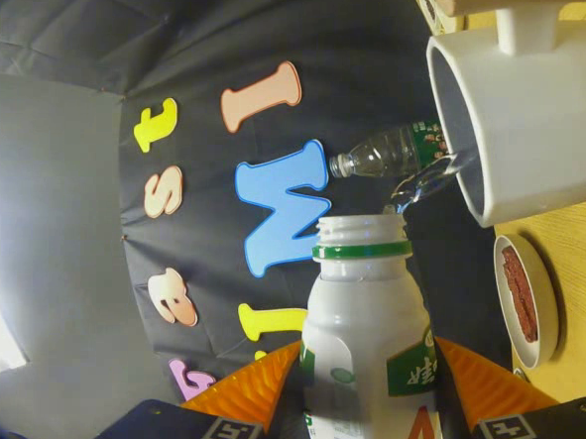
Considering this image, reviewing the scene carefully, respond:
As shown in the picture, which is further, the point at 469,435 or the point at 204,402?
the point at 204,402

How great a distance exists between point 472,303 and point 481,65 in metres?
0.694

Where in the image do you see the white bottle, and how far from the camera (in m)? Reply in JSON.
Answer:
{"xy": [369, 359], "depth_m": 0.095}

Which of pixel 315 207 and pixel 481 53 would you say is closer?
pixel 481 53

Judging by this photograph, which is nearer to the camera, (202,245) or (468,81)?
(468,81)

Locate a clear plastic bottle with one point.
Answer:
[386, 153]

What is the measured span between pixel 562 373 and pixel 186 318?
40.20 inches

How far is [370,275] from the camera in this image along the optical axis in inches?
4.09

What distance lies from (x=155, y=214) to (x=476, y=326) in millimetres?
1036

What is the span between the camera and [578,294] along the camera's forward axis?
6.37 inches

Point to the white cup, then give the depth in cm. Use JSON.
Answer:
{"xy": [574, 121], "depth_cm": 5.6}

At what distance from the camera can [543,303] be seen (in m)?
0.193

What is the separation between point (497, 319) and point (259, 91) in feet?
3.025

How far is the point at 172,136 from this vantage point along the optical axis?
1.040 meters

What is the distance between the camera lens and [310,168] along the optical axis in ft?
2.621

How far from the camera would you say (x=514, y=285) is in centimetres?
27.9

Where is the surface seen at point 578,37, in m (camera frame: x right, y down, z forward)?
(0.075, -0.061, 0.050)

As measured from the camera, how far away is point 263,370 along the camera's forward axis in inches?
4.39

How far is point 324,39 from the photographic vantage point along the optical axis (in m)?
0.772

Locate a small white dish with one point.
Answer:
(525,299)

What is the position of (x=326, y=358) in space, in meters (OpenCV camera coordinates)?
(0.009, 0.054, 0.102)
